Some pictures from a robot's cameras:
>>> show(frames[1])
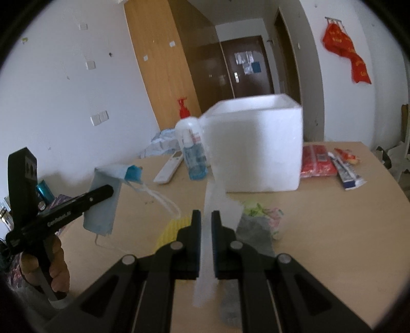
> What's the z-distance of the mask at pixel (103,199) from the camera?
18 centimeters.
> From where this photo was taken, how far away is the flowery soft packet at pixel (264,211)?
23 centimeters.
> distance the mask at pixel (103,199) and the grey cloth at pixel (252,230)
21 centimeters.
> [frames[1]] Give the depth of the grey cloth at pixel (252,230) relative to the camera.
21 centimeters.
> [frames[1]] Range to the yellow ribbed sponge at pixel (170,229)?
25 centimeters.
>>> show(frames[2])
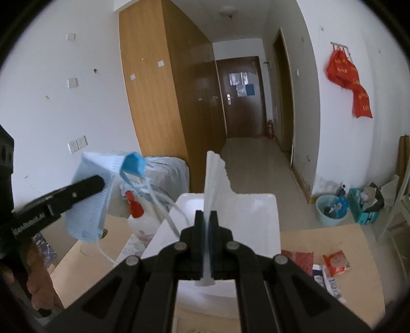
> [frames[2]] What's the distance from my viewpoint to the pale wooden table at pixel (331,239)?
28 centimeters.
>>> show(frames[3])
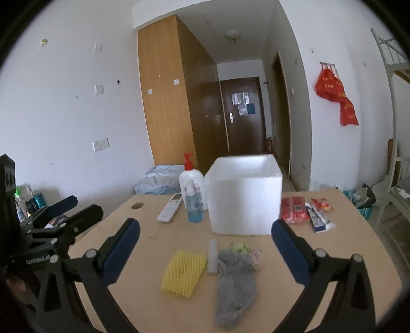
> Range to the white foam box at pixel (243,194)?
33 centimeters.
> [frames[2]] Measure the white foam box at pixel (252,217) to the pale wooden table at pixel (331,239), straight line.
26 centimeters.
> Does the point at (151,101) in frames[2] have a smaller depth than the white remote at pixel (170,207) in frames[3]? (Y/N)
N.
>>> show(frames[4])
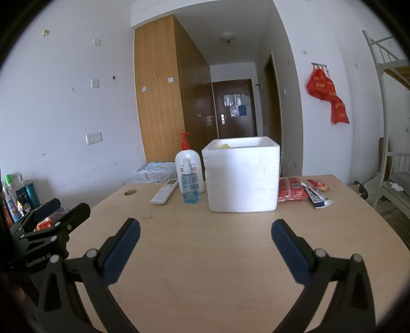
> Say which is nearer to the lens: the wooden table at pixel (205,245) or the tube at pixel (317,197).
The wooden table.
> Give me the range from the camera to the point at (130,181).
150 centimeters.
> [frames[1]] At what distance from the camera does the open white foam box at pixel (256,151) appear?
25 centimeters.
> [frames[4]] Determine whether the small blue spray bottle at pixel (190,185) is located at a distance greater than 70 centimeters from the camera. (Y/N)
N.
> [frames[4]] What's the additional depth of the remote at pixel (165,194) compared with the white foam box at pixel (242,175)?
15 centimeters.
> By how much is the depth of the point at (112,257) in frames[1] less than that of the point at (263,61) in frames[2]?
252 centimeters.
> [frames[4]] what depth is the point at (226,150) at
33 centimeters.
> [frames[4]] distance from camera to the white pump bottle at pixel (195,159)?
47 centimeters.
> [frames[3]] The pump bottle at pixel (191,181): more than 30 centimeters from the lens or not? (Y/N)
Y.
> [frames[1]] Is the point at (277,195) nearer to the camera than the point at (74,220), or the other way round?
The point at (277,195).
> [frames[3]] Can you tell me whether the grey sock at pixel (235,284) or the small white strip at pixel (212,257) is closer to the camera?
The grey sock.
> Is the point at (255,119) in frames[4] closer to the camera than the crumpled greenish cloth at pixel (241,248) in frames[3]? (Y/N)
N.
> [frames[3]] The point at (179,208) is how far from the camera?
55 centimeters.
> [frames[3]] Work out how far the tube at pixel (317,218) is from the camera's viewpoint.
34 centimeters.
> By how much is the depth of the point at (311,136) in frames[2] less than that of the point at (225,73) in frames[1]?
171 centimeters.
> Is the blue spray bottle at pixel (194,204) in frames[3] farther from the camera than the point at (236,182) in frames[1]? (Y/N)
Y.
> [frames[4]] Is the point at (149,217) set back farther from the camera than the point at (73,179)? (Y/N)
N.
